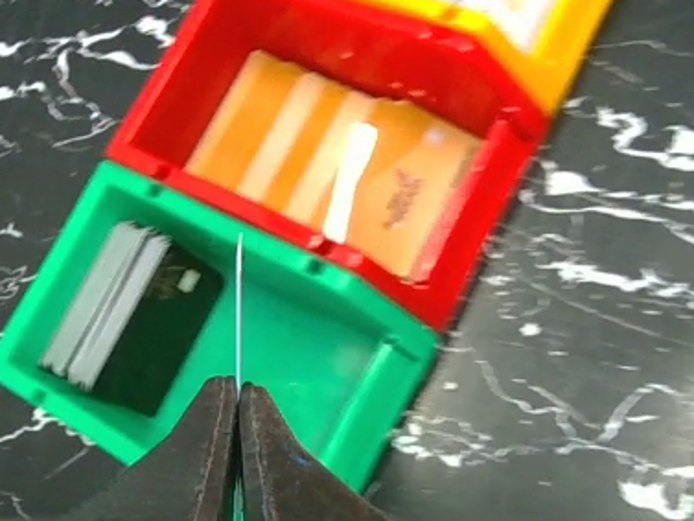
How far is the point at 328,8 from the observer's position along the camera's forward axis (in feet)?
1.18

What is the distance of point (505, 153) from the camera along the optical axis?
0.36 meters

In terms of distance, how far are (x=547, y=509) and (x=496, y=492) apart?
0.079ft

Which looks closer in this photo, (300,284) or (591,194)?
(300,284)

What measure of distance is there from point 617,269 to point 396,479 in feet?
0.50

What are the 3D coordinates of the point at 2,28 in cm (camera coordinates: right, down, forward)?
(-23.8, -16.1, 48.1)

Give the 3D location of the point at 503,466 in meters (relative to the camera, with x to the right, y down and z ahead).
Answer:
(0.075, 0.101, 0.358)

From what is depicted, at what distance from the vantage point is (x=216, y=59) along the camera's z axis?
39.4 centimetres

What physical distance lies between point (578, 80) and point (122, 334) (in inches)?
10.89

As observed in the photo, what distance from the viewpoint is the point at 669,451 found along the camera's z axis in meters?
0.35

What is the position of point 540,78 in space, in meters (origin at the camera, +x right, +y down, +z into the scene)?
(0.090, -0.086, 0.366)

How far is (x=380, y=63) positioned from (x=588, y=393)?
0.19m

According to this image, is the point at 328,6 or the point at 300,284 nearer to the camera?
the point at 300,284

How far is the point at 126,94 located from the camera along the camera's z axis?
451mm

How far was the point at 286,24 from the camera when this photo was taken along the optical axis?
0.39 m

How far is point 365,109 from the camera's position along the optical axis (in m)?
0.40

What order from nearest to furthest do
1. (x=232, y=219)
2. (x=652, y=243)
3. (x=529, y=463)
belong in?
1. (x=232, y=219)
2. (x=529, y=463)
3. (x=652, y=243)

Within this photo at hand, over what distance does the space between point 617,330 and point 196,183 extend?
217mm

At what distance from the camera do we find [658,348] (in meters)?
0.37

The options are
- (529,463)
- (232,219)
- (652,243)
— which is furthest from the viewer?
(652,243)

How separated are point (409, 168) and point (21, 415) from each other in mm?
262

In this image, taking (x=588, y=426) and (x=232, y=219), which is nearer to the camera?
(x=232, y=219)

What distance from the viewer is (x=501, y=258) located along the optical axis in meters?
0.39
